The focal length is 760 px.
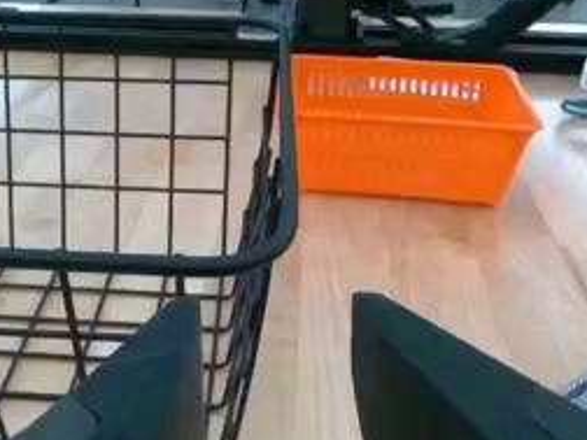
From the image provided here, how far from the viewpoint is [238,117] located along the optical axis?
56.8 cm

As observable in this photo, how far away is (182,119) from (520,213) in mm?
247

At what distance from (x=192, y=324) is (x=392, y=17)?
2.190ft

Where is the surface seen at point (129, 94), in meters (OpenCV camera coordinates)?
(-0.135, -0.103, 0.602)

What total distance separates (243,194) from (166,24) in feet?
1.01

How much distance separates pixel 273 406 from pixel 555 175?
0.29 meters

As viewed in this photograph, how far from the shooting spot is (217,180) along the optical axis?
0.48 m

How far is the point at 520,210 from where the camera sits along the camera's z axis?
1.529 feet

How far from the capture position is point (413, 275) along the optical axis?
1.303 feet

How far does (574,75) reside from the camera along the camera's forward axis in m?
0.69

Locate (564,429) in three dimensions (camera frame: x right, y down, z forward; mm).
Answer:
(23, 18, 70)

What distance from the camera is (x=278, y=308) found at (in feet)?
1.20

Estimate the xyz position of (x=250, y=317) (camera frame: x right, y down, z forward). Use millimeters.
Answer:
(-15, 32, 250)

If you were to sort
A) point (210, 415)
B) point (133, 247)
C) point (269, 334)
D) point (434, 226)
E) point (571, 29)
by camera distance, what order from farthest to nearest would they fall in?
point (571, 29), point (434, 226), point (133, 247), point (269, 334), point (210, 415)

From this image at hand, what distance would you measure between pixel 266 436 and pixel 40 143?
1.005 ft

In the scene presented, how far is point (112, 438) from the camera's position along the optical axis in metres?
0.06

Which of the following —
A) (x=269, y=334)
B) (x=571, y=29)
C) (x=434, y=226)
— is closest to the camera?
(x=269, y=334)

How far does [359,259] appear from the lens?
0.41 meters

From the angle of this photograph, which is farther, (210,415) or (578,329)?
(578,329)

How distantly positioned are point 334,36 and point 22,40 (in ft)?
0.96

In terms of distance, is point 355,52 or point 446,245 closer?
point 446,245

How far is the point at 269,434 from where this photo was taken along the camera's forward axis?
11.54 inches

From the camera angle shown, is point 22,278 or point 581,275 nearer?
point 22,278
